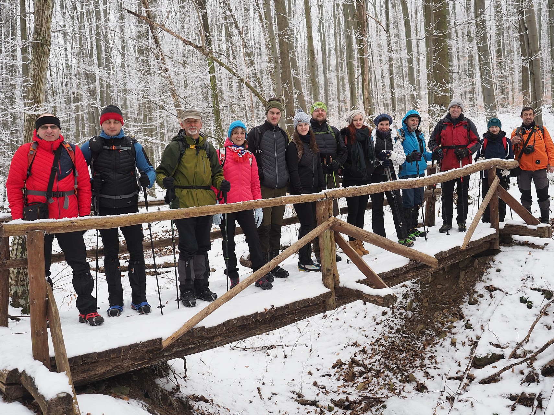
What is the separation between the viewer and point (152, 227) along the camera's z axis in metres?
13.2

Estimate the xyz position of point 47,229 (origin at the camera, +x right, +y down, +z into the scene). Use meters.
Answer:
(-1.63, 0.15, 2.95)

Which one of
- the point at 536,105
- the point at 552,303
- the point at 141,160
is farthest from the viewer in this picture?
the point at 536,105

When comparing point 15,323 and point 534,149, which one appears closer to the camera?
point 15,323

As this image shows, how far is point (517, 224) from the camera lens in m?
6.22

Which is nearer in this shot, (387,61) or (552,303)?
(552,303)

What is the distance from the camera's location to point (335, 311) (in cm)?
769

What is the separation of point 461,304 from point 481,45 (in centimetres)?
1286

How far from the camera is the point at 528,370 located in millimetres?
4348

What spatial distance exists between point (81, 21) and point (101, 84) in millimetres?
3557

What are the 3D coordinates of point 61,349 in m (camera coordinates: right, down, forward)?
(-1.47, 0.97, 2.83)

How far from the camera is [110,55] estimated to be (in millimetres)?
14199

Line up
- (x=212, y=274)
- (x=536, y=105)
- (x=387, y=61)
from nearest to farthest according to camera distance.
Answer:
1. (x=212, y=274)
2. (x=536, y=105)
3. (x=387, y=61)

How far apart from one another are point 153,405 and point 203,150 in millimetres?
2606

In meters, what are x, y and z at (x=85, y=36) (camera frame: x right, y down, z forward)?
(-4.08, -3.66, 8.86)

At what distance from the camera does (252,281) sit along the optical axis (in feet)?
12.2

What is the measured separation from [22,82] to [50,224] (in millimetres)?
12833

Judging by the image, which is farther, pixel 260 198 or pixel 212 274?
pixel 212 274

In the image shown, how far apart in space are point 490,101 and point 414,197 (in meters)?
9.54

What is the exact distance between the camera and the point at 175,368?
556cm

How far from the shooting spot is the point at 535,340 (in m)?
4.61

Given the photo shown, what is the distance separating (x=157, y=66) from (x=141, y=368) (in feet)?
33.6

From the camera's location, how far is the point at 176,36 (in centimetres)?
863
